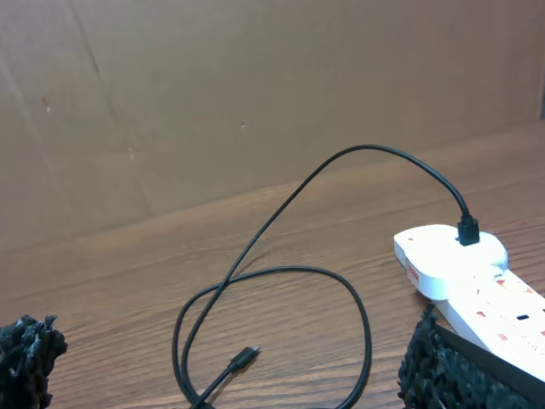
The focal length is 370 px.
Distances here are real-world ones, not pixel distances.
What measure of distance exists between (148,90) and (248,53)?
0.536 feet

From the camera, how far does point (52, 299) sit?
46.7cm

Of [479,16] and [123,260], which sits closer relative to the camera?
[123,260]

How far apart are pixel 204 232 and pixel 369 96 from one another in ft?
1.097

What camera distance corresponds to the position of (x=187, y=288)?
43.1 centimetres

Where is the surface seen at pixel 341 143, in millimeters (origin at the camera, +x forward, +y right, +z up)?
(625, 112, 101)

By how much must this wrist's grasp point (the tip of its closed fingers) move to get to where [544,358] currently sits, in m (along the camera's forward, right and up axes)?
(0.156, 0.180, -0.062)

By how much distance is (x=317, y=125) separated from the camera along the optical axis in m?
0.608

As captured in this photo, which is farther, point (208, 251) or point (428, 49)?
point (428, 49)

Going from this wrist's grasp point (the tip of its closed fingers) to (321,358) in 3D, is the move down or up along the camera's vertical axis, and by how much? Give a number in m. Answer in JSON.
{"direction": "down", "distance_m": 0.093}

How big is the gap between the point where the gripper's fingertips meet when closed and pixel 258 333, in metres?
0.266

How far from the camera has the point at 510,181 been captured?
494mm

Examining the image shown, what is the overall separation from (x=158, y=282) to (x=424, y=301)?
11.76 inches

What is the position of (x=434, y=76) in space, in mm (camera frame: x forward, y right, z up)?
(597, 249, 198)

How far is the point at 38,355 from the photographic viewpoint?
8.2 cm

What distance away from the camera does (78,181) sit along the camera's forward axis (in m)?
0.599

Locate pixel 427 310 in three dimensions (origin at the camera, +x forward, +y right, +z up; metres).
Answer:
(0.325, 0.129, -0.089)

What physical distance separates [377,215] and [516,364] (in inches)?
9.92

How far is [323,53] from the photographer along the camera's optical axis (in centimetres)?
56.3

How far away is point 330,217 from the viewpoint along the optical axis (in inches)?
19.88

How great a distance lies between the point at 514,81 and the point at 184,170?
54.4 centimetres

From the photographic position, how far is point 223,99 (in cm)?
57.3

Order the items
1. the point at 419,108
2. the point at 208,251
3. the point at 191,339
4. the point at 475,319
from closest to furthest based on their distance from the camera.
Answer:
the point at 475,319 < the point at 191,339 < the point at 208,251 < the point at 419,108

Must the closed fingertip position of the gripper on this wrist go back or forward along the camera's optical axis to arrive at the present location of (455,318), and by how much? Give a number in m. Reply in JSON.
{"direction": "forward", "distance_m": 0.207}

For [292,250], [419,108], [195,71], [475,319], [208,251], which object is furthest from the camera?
[419,108]

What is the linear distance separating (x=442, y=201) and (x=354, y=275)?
173 mm

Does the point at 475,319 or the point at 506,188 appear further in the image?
the point at 506,188
